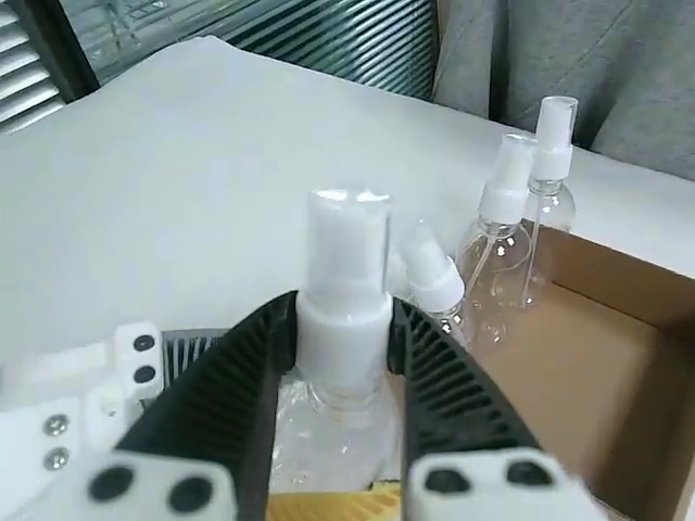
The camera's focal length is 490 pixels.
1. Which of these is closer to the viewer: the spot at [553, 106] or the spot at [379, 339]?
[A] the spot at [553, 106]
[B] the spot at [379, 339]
B
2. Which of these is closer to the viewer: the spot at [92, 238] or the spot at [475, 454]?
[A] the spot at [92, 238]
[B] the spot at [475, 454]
B
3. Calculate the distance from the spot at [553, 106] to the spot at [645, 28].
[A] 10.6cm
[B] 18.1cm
B
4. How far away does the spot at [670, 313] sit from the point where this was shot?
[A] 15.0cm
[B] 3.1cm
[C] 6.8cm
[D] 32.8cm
D
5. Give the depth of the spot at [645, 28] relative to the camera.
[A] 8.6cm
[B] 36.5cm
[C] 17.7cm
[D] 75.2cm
B
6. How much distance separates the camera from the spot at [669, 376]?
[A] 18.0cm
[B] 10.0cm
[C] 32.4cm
C
